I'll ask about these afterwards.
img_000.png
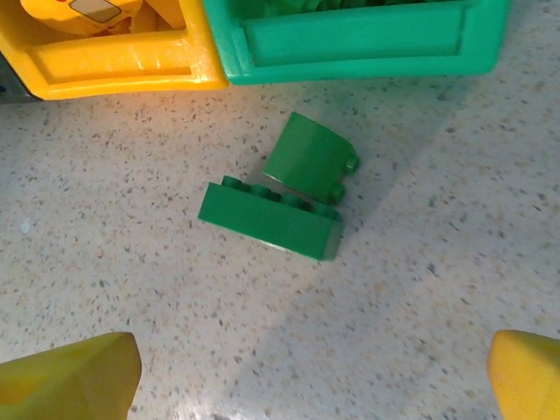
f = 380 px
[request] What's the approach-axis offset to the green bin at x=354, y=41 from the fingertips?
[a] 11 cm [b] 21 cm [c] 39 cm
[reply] [a]
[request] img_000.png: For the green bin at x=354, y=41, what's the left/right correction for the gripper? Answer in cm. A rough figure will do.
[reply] 2 cm right
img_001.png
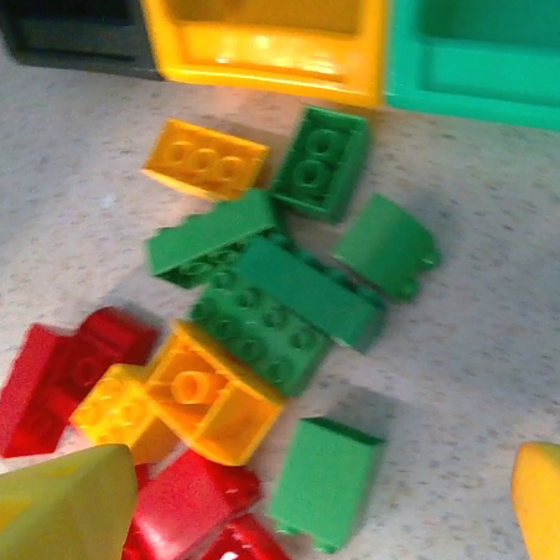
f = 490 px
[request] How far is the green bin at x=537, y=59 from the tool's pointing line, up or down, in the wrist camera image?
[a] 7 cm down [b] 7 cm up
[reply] [b]
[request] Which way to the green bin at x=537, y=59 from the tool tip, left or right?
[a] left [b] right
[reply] [b]
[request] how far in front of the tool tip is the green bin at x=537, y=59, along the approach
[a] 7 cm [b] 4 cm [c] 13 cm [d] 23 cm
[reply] [c]
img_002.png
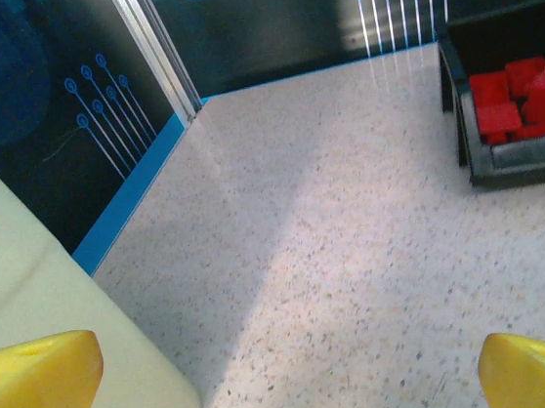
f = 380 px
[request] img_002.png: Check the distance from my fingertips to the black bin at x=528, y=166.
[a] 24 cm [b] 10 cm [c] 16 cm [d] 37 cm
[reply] [a]
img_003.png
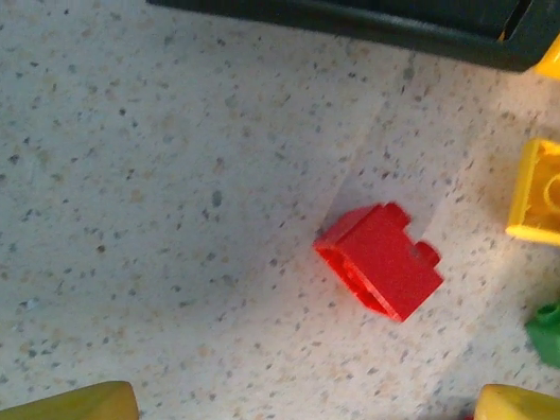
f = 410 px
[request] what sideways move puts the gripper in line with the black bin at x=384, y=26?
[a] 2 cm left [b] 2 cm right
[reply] [b]
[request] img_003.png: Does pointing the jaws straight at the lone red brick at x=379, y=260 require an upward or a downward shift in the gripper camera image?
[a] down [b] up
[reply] [b]
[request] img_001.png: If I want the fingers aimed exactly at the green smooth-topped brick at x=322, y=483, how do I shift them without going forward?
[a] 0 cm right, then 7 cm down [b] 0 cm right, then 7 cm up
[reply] [a]
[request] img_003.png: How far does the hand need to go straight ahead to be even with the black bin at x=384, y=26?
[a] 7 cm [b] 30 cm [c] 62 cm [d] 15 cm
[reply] [a]
